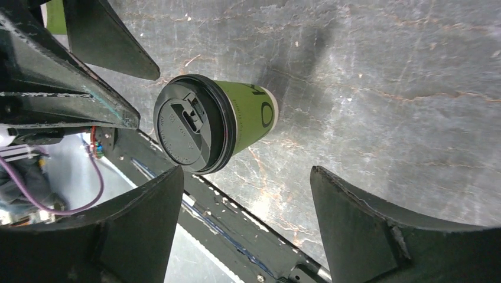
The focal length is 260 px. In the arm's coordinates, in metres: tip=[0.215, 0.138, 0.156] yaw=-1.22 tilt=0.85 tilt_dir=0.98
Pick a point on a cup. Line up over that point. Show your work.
Cup: pixel (241, 117)
Where the gripper would land: (325, 130)
Gap right in the picture ~ -0.045 m
Gap up in the picture ~ 0.021 m
Picture right, in the arm's axes = (cos(yaw), sin(yaw)) = (cos(-1.22), sin(-1.22)) = (0.344, -0.939)
Picture up, in the arm's axes = (-sin(yaw), cos(yaw)) = (0.939, 0.344)
Move = gap right * picture right + gap up * picture up = -0.045 * (0.344, -0.939) + 0.021 * (0.939, 0.344) = (0.004, 0.049) m
Target = tip + move = (0.215, 0.138) + (0.004, 0.049) = (0.219, 0.187) m
Distance to move = sqrt(0.004**2 + 0.049**2) = 0.049 m
Lined up before moving (within 0.02 m)? 0.049 >= 0.02, so no
